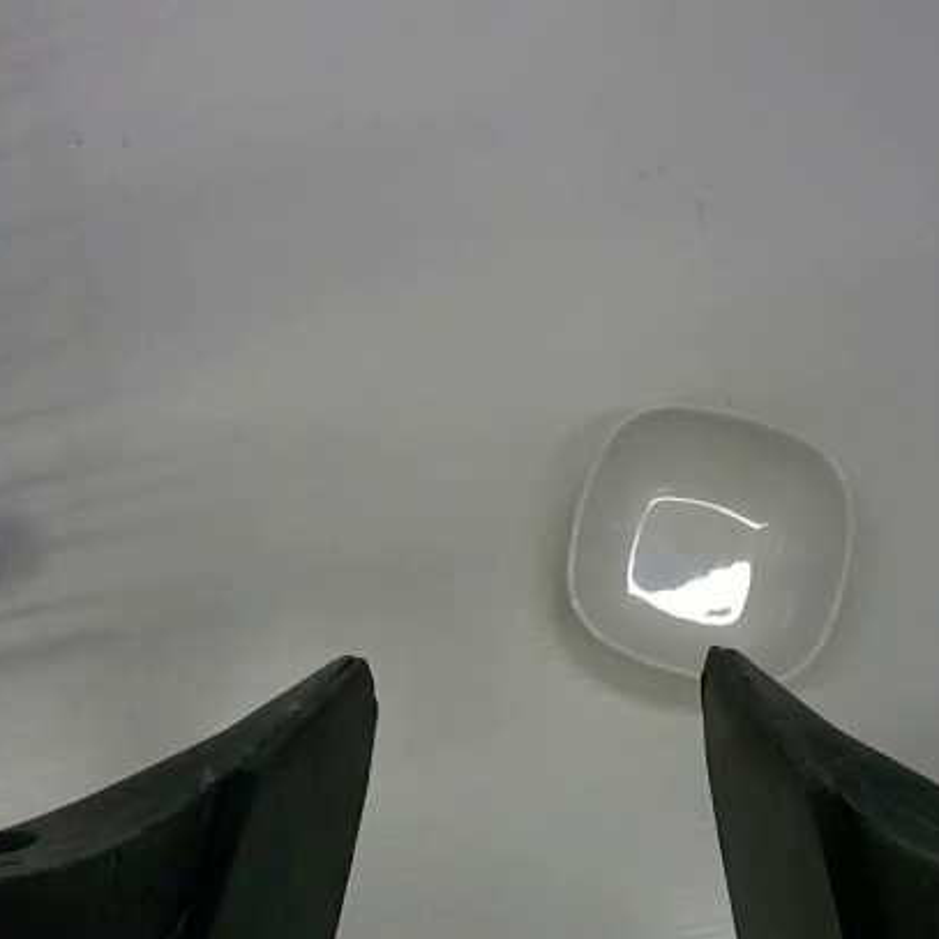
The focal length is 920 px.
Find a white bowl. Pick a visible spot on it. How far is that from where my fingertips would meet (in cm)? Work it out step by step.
Where the fingertips would meet: at (537, 678), depth ~ 14.9 cm
White bowl: at (711, 541), depth ~ 38.5 cm
Ahead = object depth - fingertip depth = 38.5 - 14.9 = 23.6 cm
Right of the fingertips ~ 6.5 cm
Down from the fingertips ~ -2.7 cm
Total distance = sqrt(ahead**2 + right**2 + down**2) = sqrt(23.6**2 + 6.5**2 + (-2.7)**2) = 24.6 cm
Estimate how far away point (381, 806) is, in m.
0.359
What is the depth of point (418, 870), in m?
0.354
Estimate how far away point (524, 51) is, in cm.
43.3
